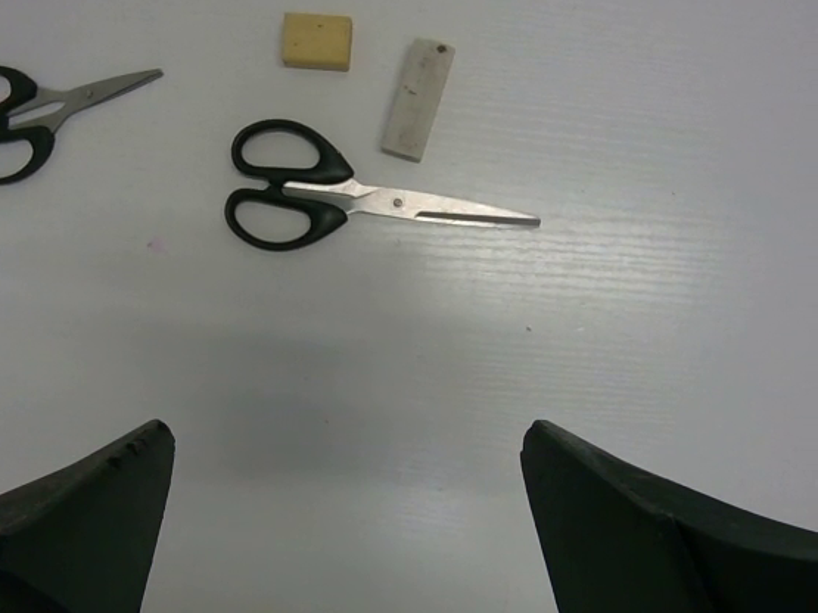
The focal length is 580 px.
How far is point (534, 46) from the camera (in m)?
0.277
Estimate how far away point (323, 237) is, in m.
0.297
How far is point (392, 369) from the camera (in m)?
0.304
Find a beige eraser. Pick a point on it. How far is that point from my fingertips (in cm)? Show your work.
Where the fingertips would meet: pixel (345, 434), depth: about 14.9 cm
Beige eraser: pixel (319, 40), depth: about 27.4 cm
Forward = object depth - fingertip depth = 27.4 - 14.9 = 12.5 cm
Right of the fingertips: about -1.4 cm
Down from the fingertips: about -16.7 cm
Total distance = sqrt(forward^2 + right^2 + down^2) = sqrt(12.5^2 + (-1.4)^2 + (-16.7)^2) = 20.9 cm
